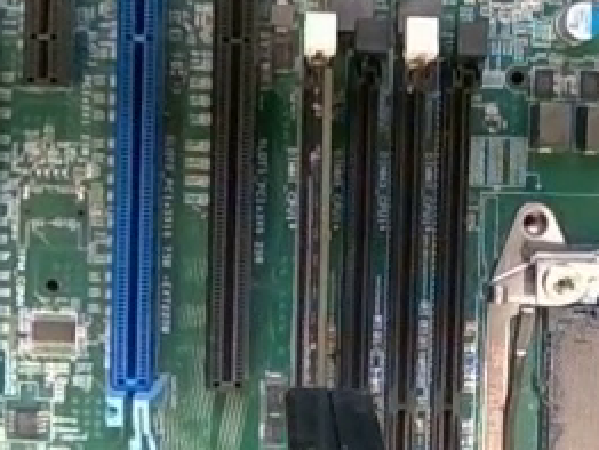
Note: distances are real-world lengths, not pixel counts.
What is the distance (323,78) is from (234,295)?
52 millimetres

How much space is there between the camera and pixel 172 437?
0.208 metres

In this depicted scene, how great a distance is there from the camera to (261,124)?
0.200 meters

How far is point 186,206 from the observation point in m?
0.202

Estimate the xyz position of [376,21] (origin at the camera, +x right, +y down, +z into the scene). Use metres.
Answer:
(0.016, -0.042, 0.182)

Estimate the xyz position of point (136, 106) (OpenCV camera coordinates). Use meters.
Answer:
(-0.036, -0.026, 0.193)

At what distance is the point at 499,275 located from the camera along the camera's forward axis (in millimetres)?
205

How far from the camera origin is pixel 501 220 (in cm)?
20.4

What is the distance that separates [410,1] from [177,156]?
0.203ft

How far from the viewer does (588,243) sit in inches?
8.09

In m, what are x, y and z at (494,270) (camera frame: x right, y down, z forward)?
(0.043, 0.010, 0.205)

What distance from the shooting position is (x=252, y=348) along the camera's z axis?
206mm

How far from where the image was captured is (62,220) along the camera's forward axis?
201mm

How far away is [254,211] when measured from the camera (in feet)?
0.662

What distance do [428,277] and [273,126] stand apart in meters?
0.048

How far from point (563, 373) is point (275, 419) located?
6.5 cm

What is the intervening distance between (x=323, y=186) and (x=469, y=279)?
39 millimetres

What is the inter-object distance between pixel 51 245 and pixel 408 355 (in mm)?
83
